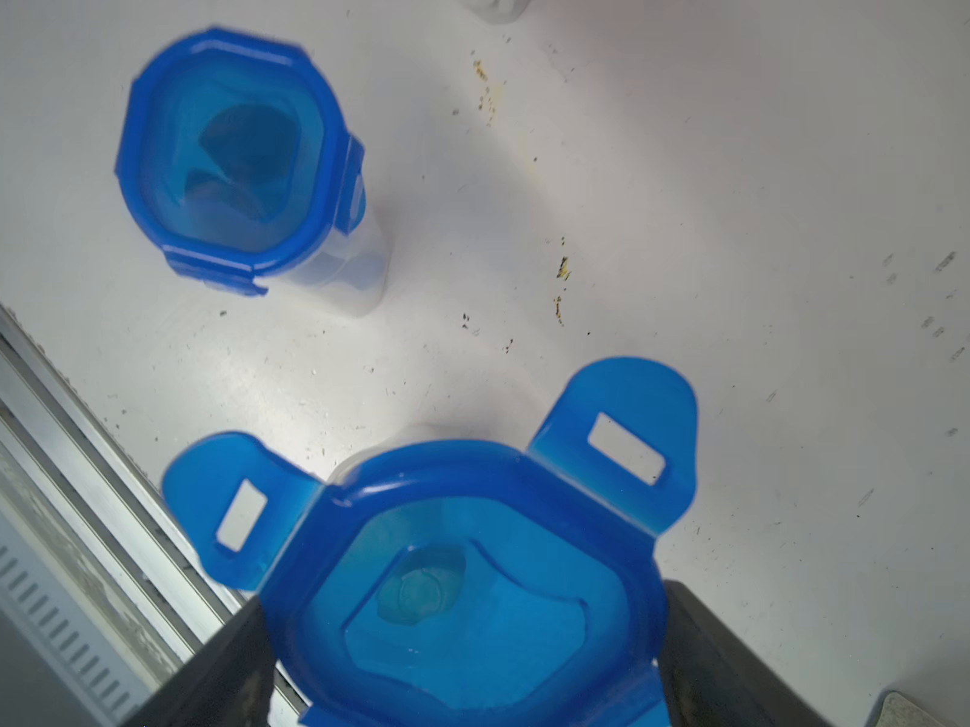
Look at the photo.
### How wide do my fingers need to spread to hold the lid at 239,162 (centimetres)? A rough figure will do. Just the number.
8

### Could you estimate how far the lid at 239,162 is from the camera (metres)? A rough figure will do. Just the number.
0.16

